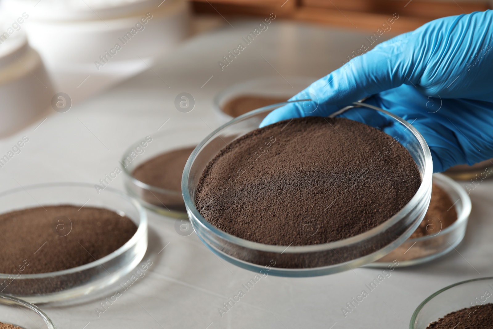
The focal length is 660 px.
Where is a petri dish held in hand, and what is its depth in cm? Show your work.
Pixel: (282, 188)
Edge pixels: (186, 203), (430, 178)
Apparent size = √((430 − 186)² + (203 − 178)²) = 245 px
True size ≈ 10.1 cm
Depth = focal length × true size / apparent size = 660 × 10.1 / 245 = 27.2 cm
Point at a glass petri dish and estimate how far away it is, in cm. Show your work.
Pixel: (314, 252)
Edge pixels: (189, 215), (430, 195)
Apparent size = √((430 − 189)² + (215 − 195)²) = 242 px
True size ≈ 9.5 cm
Depth = focal length × true size / apparent size = 660 × 9.5 / 242 = 25.9 cm
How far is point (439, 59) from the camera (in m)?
0.325
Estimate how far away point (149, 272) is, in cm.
35.5
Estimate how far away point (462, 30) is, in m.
0.329
